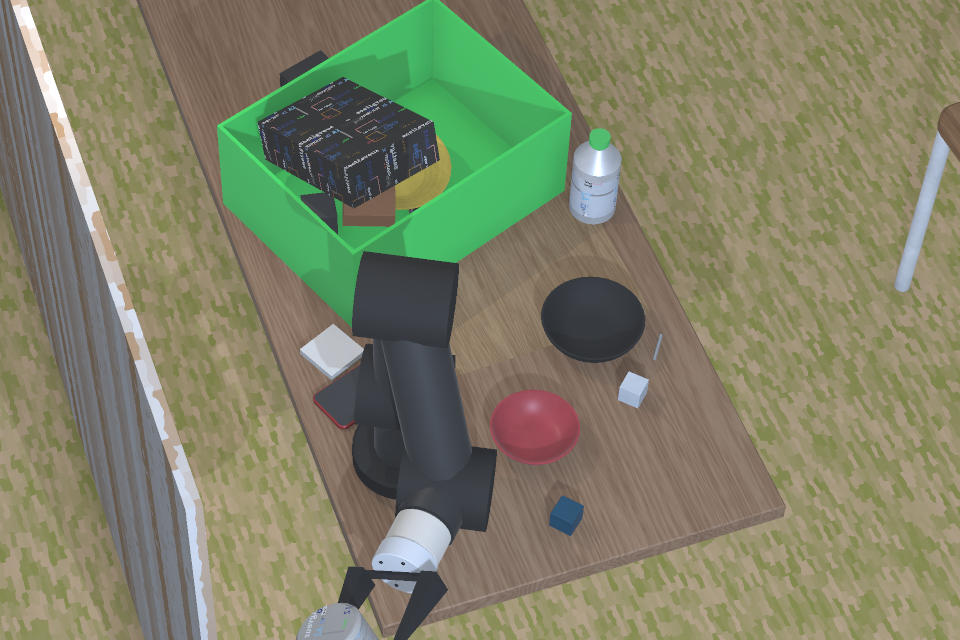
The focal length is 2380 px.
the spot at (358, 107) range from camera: 335 centimetres
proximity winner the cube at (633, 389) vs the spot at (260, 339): The cube at (633, 389)
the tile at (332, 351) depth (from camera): 329 centimetres
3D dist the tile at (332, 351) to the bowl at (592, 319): 37 centimetres
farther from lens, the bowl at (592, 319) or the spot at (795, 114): The spot at (795, 114)
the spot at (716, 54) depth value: 469 centimetres
